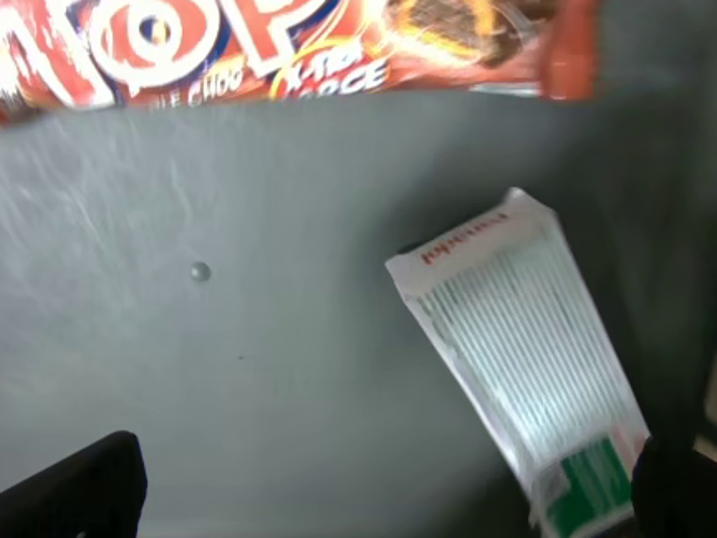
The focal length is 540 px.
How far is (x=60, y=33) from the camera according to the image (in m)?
0.137

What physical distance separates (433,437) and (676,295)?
0.103 meters

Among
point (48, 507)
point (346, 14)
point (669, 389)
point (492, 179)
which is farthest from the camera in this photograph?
point (669, 389)

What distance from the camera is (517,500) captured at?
209mm

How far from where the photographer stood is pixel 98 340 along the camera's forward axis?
18.0cm

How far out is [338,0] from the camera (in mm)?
141

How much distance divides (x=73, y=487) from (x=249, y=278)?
10.3 centimetres

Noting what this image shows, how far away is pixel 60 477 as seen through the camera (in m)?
0.078

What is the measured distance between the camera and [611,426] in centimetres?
18.4

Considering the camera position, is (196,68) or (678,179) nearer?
(196,68)

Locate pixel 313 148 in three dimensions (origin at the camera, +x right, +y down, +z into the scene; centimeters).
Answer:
(-1.4, -3.7, 16.8)

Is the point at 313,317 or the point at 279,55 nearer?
the point at 279,55

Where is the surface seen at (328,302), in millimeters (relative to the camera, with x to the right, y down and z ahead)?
(-10, 11, 182)

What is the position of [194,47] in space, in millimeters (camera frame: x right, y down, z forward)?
(-42, -57, 141)

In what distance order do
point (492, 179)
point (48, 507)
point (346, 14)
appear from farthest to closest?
point (492, 179) > point (346, 14) > point (48, 507)

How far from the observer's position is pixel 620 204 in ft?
0.589

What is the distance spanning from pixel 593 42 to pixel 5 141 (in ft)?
0.579

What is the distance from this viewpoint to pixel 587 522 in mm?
191

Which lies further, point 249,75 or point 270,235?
point 270,235

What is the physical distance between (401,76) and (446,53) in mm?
14

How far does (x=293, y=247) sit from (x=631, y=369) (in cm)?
13.2

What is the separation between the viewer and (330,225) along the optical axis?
175 mm

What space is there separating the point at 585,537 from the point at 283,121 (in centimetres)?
18.3
